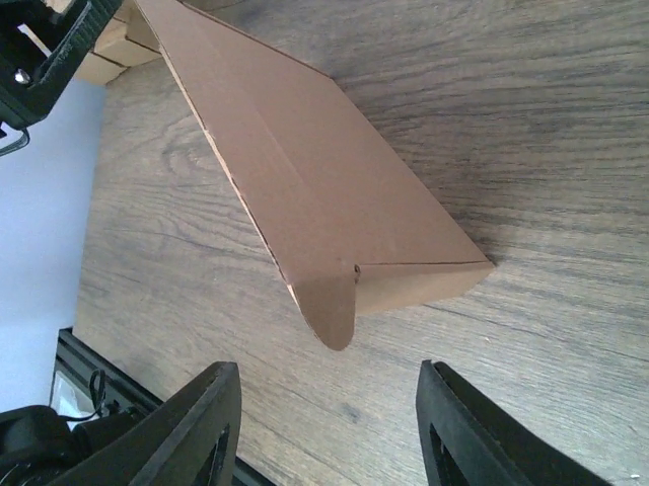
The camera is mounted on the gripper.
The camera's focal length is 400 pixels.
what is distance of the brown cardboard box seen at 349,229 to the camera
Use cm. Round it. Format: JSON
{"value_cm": 16}
